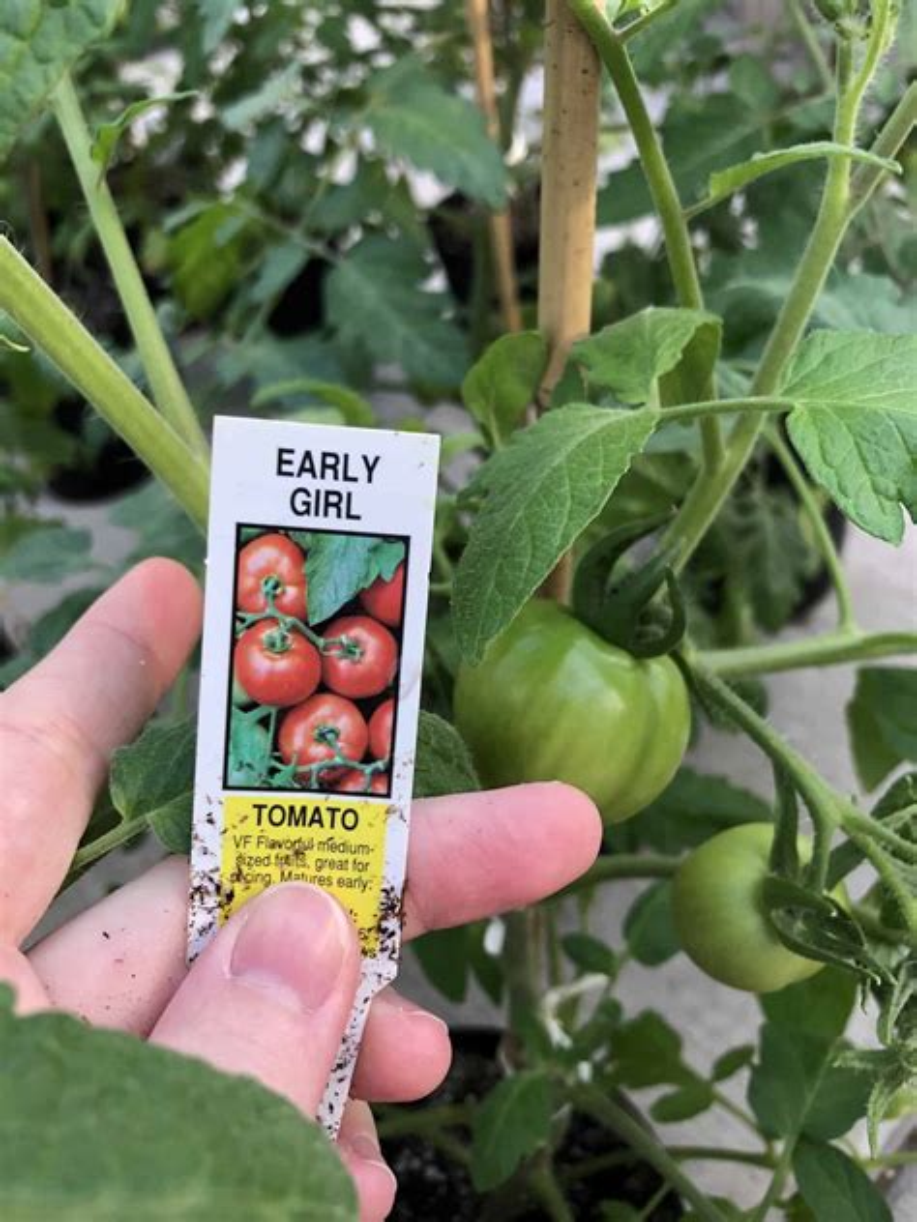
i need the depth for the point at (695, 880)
0.441 m
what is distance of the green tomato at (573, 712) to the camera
0.409 m
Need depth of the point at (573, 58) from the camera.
0.413 m
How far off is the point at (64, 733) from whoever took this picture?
0.430 m
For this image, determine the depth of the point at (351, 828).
0.388 m
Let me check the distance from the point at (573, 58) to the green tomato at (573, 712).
0.142 m
